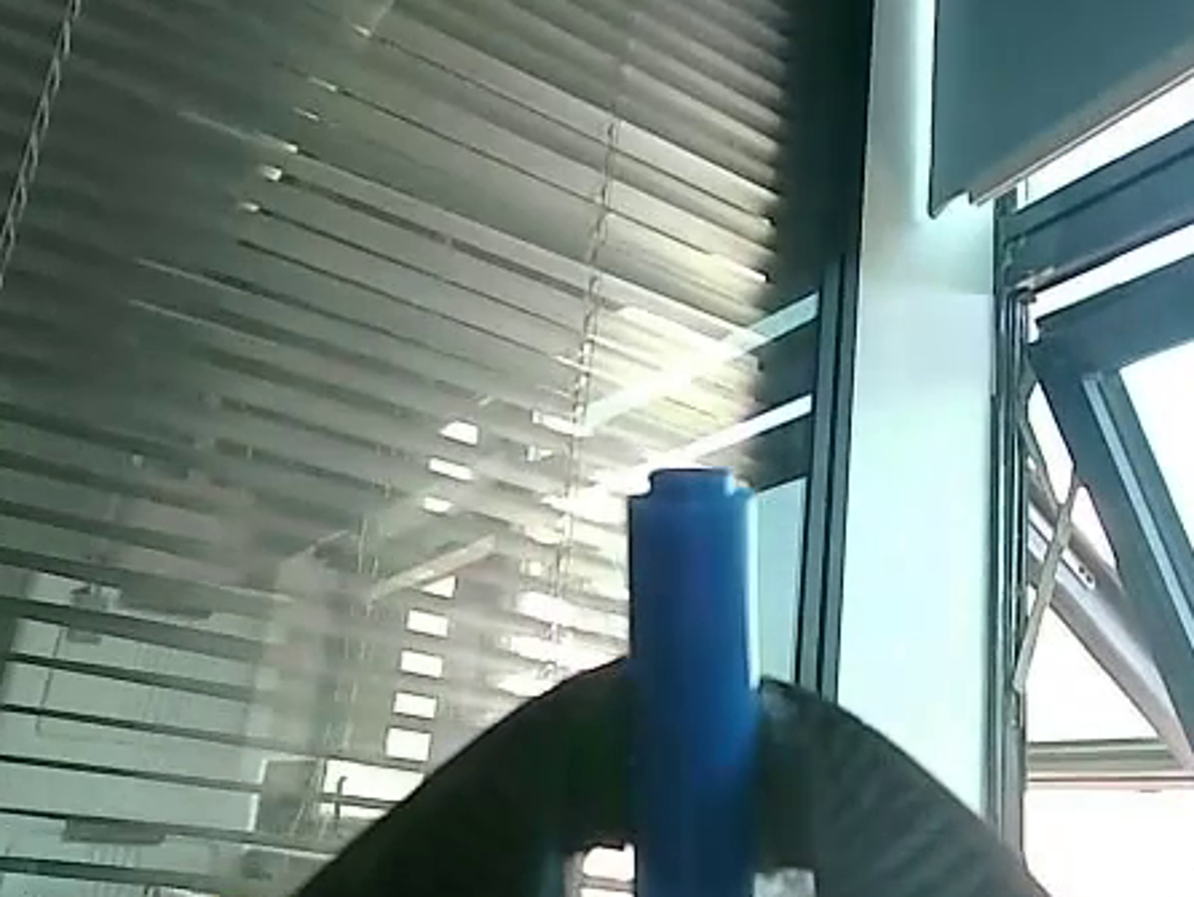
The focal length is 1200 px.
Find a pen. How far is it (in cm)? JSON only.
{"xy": [692, 684], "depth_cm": 11.9}
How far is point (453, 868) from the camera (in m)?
0.099
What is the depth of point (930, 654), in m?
0.833
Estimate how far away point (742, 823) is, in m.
0.120
